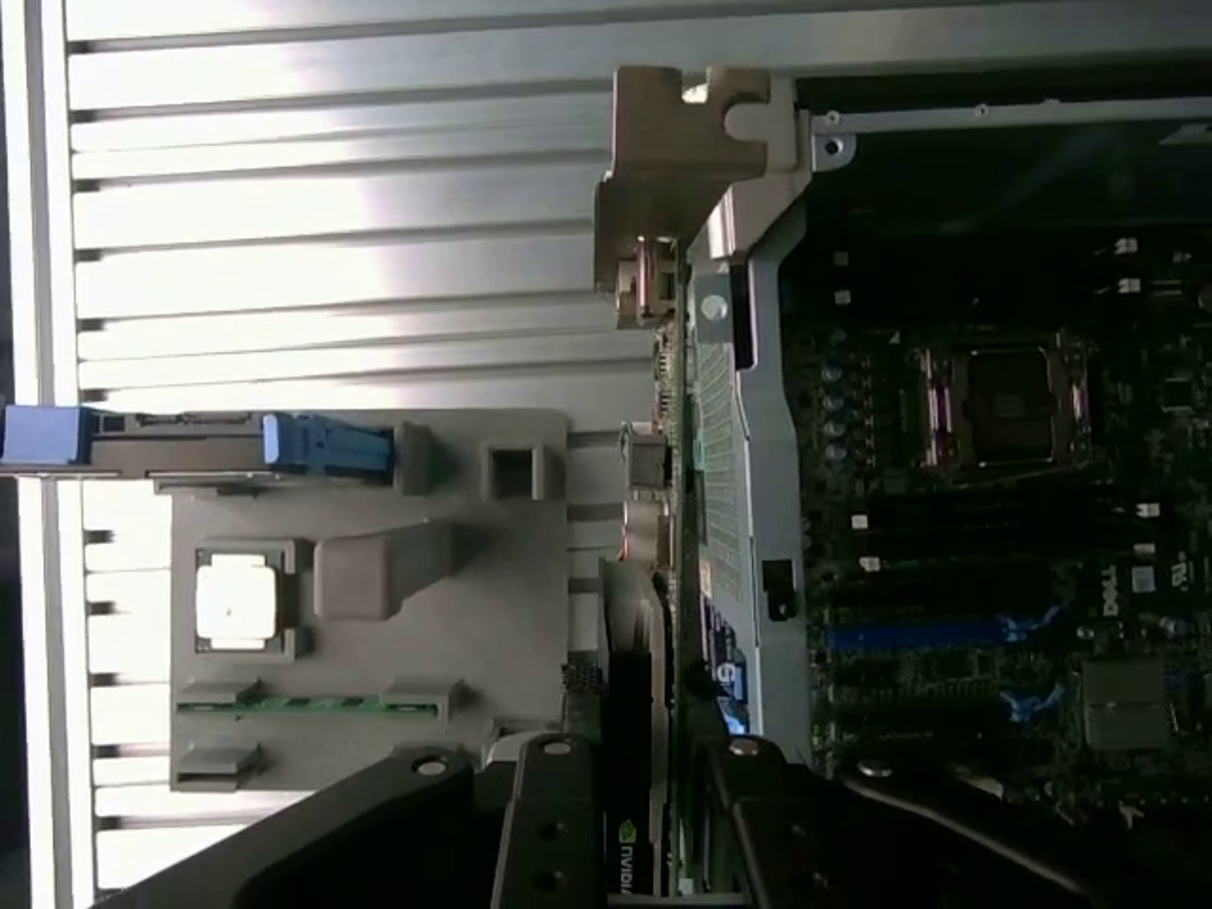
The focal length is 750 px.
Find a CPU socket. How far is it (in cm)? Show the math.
Location: (1004, 396)
Opposite edges: (924, 409), (1088, 400)
Span in the image = √((1088 − 924)² + (409 − 400)²) = 164 px
Real span ≈ 8.6 cm
Distance = focal length × real span ÷ span in the image = 750 × 8.6 ÷ 164 = 39.3 cm
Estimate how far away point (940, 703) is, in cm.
38.7
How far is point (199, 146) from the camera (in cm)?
42.1
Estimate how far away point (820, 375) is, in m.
0.392
